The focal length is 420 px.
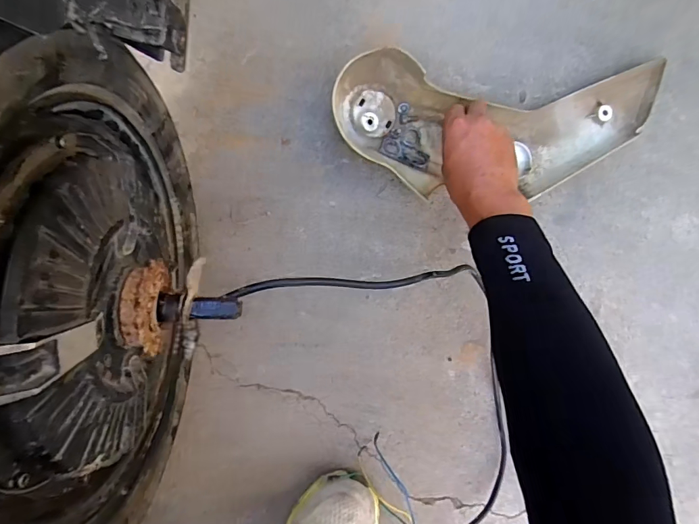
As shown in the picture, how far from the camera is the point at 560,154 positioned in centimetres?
52.4

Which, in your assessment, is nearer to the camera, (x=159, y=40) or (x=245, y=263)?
(x=159, y=40)

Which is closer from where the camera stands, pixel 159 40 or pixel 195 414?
pixel 159 40

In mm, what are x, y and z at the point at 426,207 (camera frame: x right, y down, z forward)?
(96, -68, 518)

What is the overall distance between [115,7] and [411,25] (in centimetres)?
40.7

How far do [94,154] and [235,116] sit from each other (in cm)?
25.4

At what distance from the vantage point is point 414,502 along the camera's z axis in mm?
525

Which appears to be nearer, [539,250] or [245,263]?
[539,250]

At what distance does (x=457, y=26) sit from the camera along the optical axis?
0.516 metres

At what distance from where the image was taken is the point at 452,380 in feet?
1.739

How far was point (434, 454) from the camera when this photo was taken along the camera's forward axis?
0.532 meters

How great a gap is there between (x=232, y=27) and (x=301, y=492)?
55.5 centimetres

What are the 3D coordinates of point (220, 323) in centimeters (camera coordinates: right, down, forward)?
(-15.1, 7.3, 49.0)

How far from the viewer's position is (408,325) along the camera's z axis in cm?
52.2

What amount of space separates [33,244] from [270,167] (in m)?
0.318

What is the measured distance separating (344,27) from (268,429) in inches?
19.29

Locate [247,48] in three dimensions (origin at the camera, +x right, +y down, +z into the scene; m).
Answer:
(-0.117, -0.247, 0.481)

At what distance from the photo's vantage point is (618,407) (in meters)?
0.276

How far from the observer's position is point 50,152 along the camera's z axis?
0.227m

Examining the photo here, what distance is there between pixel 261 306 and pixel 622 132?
19.53 inches

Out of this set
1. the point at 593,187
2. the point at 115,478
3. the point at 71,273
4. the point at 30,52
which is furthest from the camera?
the point at 593,187

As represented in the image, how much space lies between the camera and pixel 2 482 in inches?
7.88

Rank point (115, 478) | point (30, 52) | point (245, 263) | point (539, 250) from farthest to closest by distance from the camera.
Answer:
1. point (245, 263)
2. point (539, 250)
3. point (115, 478)
4. point (30, 52)
